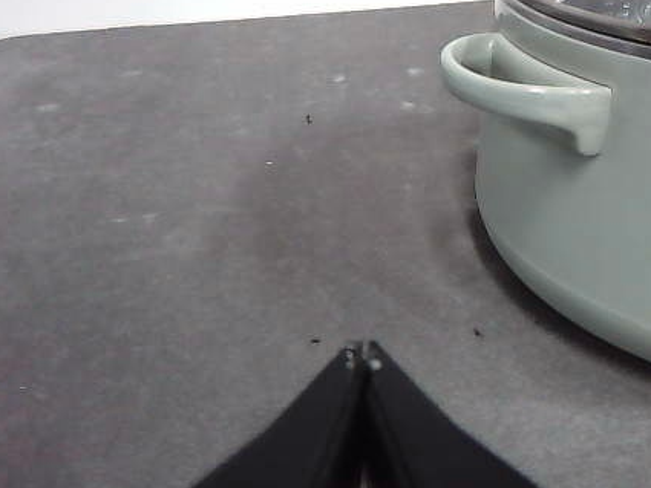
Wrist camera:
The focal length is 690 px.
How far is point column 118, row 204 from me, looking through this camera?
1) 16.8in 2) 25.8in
1
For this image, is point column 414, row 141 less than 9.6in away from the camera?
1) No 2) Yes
1
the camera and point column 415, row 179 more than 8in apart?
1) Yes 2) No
1
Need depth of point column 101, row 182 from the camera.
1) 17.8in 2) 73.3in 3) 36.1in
1
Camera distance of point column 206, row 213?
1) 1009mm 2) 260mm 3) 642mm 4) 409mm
4
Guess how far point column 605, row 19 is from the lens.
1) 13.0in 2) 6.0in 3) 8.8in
3
